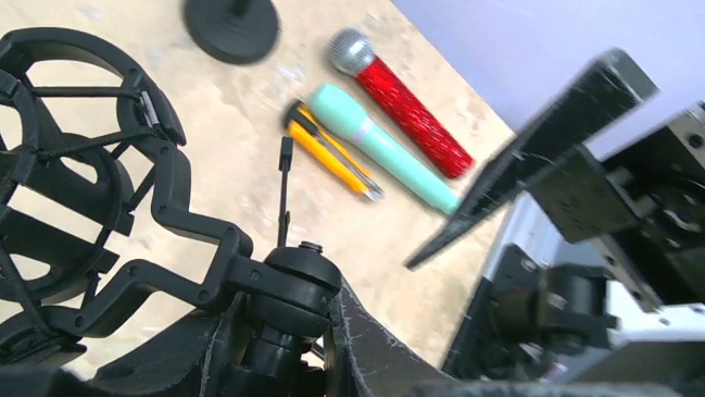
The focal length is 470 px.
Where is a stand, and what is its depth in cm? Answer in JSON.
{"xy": [229, 12], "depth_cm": 50.4}
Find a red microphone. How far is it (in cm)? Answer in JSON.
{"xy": [351, 56], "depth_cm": 53.8}
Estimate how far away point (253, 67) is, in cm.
52.1
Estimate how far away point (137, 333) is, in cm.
39.5
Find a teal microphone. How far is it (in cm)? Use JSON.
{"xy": [341, 115], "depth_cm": 51.2}
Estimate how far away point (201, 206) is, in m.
0.451
